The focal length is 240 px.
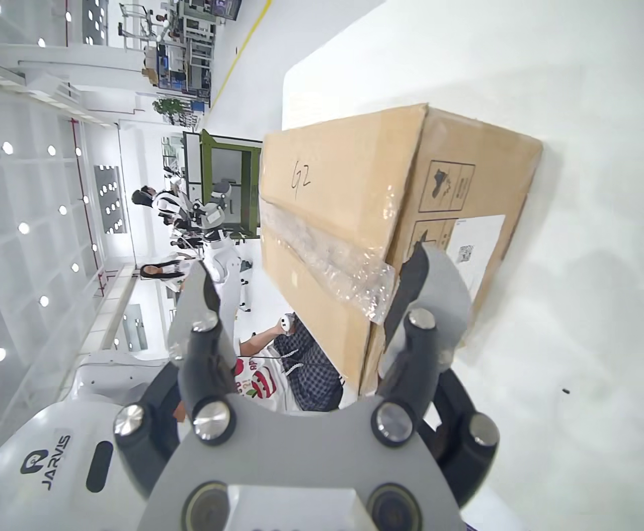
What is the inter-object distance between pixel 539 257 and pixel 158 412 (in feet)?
0.985

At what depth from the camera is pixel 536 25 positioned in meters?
0.180

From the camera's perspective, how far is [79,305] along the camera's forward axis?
194.42 inches

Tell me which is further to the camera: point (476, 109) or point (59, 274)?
point (59, 274)

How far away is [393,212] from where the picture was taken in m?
0.163

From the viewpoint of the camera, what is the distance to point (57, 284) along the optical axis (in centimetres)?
447.3

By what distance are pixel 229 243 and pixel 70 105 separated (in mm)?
6449

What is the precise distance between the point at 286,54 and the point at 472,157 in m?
2.557

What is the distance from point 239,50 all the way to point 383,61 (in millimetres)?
4025

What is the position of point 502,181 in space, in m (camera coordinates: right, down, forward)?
(0.155, -0.062, 0.184)

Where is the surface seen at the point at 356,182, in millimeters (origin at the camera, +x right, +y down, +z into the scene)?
(36, -60, 191)

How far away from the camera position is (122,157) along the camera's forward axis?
17.853ft

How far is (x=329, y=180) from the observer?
0.735 feet

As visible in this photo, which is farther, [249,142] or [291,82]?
[249,142]

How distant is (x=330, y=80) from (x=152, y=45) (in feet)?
20.135

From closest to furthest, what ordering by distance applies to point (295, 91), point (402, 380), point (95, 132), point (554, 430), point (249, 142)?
point (402, 380)
point (554, 430)
point (295, 91)
point (249, 142)
point (95, 132)

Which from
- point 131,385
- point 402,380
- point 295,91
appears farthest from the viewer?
point 295,91

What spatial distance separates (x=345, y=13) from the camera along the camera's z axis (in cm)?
130.1

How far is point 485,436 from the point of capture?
6.3 centimetres

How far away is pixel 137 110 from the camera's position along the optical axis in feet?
17.389

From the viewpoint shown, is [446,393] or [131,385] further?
[131,385]

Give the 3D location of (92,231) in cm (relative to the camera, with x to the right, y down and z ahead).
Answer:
(-515.9, -63.5, 552.0)

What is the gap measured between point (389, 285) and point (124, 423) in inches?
6.25
